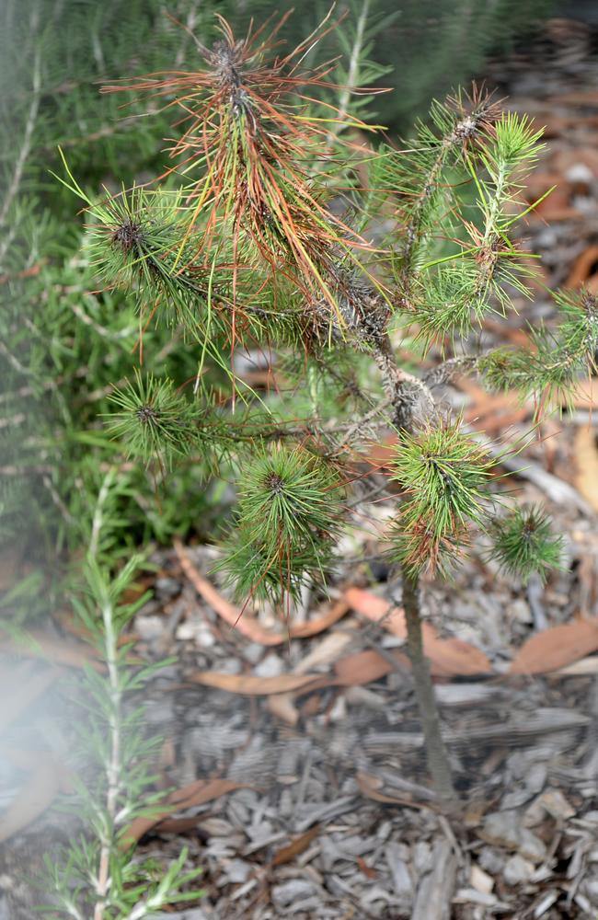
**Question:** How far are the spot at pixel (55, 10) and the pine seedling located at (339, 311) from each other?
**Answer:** approx. 0.556 m

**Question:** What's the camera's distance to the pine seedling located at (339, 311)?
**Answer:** approx. 0.822 m

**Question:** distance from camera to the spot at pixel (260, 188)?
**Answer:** approx. 0.772 m

